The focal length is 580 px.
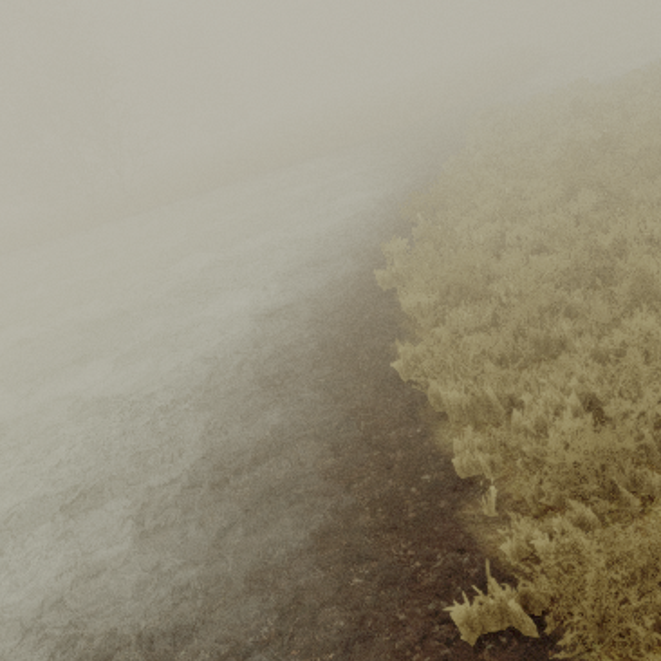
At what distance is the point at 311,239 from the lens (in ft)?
46.3

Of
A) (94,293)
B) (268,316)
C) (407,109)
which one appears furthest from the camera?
(407,109)

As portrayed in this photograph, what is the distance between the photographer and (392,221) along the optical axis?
13249 mm

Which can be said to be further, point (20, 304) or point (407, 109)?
point (407, 109)

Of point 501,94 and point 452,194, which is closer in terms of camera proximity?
point 452,194

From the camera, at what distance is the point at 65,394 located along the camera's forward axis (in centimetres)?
960

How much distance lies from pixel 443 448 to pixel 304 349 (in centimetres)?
337

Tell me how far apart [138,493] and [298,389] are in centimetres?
228

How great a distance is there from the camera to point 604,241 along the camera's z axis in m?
6.96

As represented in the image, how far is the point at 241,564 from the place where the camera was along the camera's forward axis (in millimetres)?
4680

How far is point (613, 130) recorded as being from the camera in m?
12.8

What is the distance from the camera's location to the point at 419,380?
19.5 feet

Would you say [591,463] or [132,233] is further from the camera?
[132,233]

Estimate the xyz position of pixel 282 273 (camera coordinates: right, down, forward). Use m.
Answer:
(-1.04, -1.16, 12.17)

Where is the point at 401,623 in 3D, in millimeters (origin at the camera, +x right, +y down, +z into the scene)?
(463, 1950, 3757)

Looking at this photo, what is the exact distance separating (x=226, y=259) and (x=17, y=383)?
6100mm

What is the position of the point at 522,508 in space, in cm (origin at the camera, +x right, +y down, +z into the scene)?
(143, 135, 439)

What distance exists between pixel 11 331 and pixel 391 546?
14.5 metres

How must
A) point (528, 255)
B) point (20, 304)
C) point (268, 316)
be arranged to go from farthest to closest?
point (20, 304) → point (268, 316) → point (528, 255)

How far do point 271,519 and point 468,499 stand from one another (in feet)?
5.67

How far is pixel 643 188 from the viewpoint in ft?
30.6
